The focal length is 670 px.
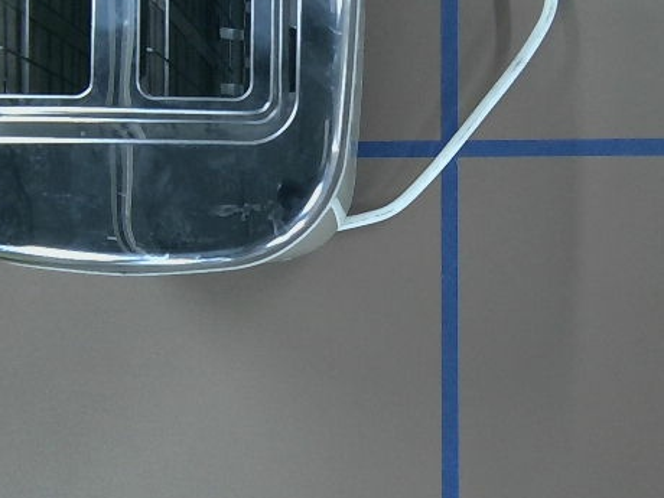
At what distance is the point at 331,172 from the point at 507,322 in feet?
0.71

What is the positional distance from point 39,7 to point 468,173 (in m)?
0.24

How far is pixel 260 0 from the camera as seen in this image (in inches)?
8.58

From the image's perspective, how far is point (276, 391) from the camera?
0.40 meters

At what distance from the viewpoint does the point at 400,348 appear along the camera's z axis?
0.40m

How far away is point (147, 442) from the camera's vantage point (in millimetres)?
407

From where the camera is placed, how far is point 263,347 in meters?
0.40

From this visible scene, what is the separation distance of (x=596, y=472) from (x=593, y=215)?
15.2 cm

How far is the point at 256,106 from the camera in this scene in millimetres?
218

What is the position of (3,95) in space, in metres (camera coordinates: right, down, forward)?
(-0.108, -0.050, 0.224)

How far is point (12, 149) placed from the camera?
0.730 ft

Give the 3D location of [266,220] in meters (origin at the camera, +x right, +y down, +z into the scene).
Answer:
(-0.021, -0.009, 0.219)

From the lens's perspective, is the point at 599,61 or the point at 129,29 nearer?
the point at 129,29

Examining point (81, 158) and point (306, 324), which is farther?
point (306, 324)

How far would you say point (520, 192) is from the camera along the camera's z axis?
15.50 inches

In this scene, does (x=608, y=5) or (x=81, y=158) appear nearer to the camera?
(x=81, y=158)

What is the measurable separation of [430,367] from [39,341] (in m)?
0.24

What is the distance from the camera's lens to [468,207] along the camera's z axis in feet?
1.30

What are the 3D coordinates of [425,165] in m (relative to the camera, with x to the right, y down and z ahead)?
(0.055, -0.050, 0.396)

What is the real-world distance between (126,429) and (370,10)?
0.954 feet

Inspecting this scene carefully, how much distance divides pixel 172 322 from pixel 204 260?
0.639ft
